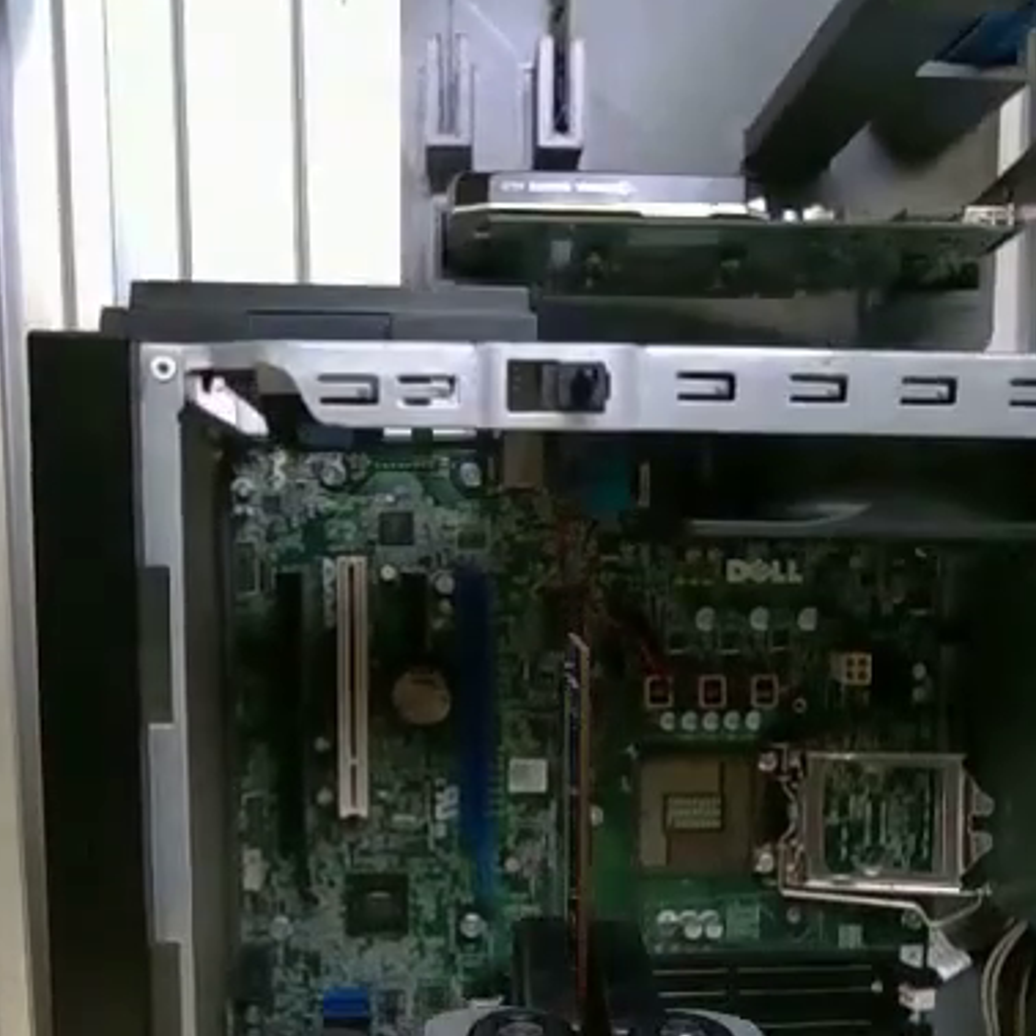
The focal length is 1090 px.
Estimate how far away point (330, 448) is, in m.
0.359
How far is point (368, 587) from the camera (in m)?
0.362
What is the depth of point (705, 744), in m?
0.376
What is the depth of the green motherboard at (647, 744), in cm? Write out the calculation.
Real size ≈ 24.7 cm
Opposite edges: (237, 744), (949, 744)
Apparent size = 949 - 237 = 712 px
Distance = focal length · real size / apparent size = 1090 · 24.7 / 712 = 37.8 cm
